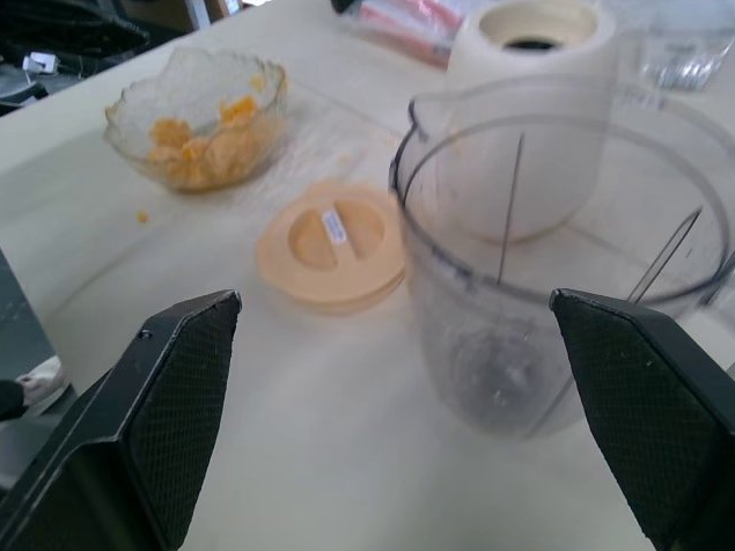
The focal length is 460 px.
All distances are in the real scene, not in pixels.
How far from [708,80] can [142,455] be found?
0.59 metres

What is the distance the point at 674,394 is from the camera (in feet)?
0.21

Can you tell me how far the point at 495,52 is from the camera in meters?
0.28

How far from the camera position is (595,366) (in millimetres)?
85

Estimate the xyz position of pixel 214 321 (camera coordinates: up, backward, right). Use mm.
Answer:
(-9, -86, -29)

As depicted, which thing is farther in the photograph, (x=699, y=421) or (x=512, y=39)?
(x=512, y=39)

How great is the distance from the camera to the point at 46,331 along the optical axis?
13.84 inches

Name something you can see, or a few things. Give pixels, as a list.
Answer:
- wavy bowl [197,116]

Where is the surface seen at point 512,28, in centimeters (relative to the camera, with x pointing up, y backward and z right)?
(16.9, -31.0, 9.9)

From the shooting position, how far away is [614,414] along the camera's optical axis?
78 mm

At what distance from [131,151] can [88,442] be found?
435 millimetres

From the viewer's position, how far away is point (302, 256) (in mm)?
348

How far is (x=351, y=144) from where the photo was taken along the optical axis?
1.517ft

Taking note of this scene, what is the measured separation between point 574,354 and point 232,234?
34.8 centimetres

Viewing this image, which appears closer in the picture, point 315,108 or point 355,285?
point 355,285

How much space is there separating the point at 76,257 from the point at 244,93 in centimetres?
22.8

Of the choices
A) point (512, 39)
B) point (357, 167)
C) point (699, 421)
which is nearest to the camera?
point (699, 421)

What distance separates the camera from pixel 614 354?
79 millimetres
